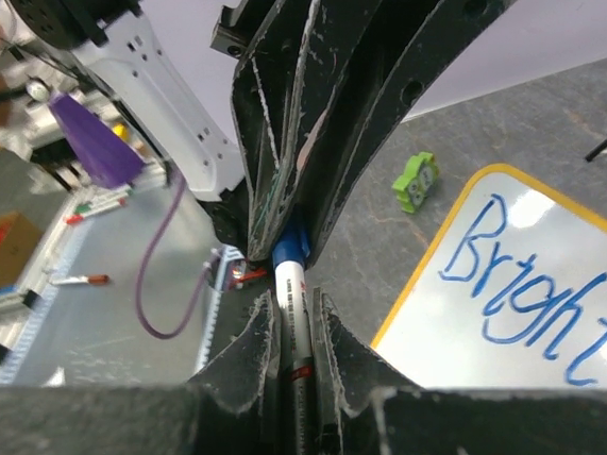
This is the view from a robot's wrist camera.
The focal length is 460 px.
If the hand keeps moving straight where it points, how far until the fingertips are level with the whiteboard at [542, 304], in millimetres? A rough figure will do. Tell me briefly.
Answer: The along-axis distance from the fingertips to the whiteboard at [542, 304] works out to 65 millimeters.
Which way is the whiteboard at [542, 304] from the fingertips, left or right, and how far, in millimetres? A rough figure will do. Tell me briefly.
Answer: The side-to-side move that centers the gripper on the whiteboard at [542, 304] is 141 millimeters right.
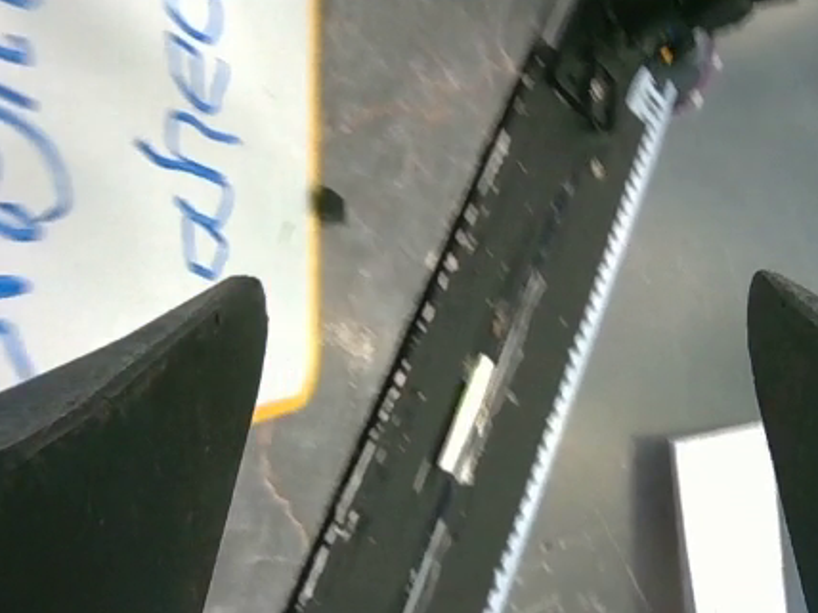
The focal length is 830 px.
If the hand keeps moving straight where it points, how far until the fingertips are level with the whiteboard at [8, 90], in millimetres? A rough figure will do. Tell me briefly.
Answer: The along-axis distance from the fingertips to the whiteboard at [8, 90] works out to 76 millimeters.
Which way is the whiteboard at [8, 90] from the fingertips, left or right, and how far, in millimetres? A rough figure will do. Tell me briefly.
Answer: The side-to-side move that centers the gripper on the whiteboard at [8, 90] is 129 millimeters left.
